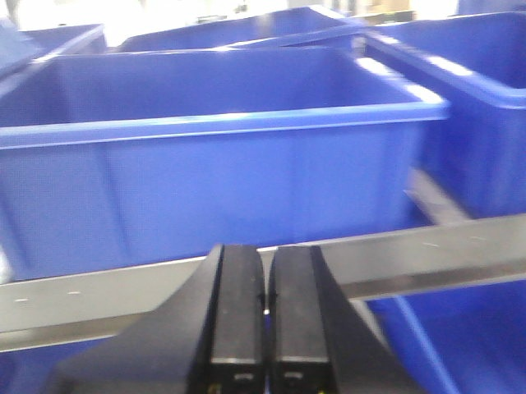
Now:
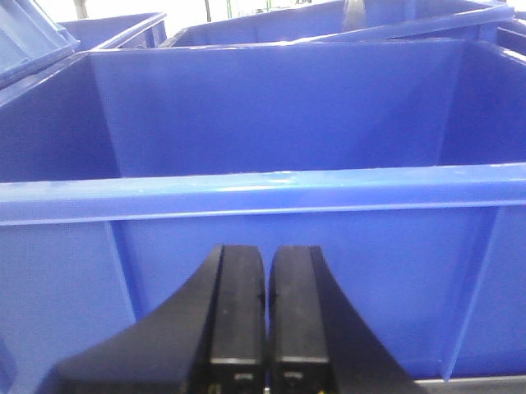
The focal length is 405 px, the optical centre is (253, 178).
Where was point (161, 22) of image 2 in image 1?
[101, 32]
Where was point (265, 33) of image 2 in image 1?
[195, 41]
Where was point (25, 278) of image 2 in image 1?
out of view
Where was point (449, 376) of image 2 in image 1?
hidden
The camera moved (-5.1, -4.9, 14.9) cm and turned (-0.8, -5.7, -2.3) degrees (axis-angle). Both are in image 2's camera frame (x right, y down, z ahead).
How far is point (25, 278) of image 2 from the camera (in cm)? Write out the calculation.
Match in image 1: out of view, so can't triangulate
Estimated depth ≈ 22.5 cm
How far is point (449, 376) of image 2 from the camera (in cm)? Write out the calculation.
Match in image 1: hidden, so can't triangulate
Estimated depth ≈ 27.0 cm
